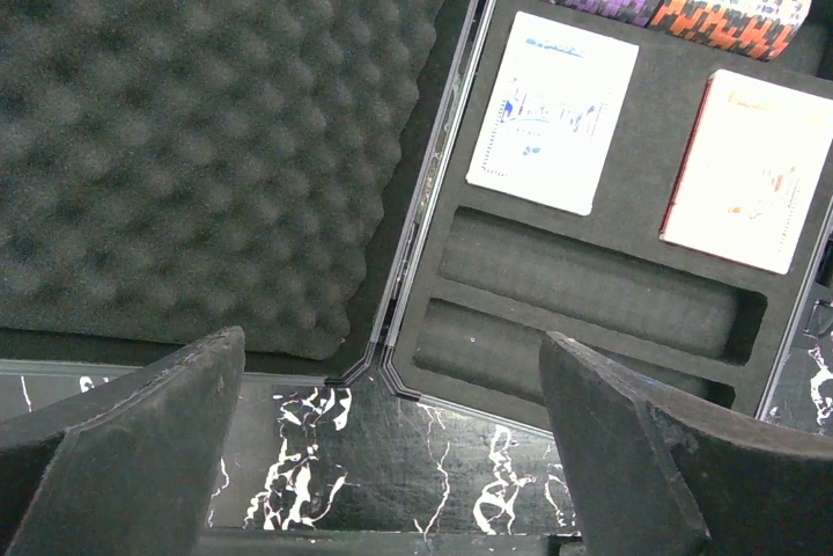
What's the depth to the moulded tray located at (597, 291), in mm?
287
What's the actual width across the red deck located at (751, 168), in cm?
6.9
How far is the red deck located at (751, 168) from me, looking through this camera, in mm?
254
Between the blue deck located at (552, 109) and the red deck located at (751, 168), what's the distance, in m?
0.106
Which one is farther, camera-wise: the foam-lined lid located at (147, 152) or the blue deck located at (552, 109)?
blue deck
